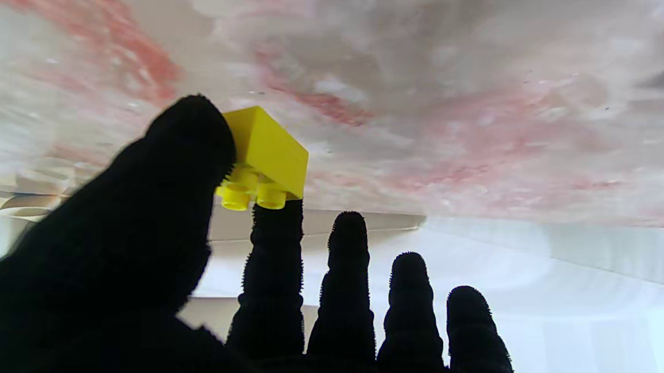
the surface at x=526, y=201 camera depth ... 29.3 cm.
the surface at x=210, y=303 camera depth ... 42.3 cm.
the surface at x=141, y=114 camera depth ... 23.1 cm.
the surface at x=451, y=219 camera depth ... 37.5 cm.
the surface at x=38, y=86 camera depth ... 21.1 cm.
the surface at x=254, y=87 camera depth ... 18.0 cm.
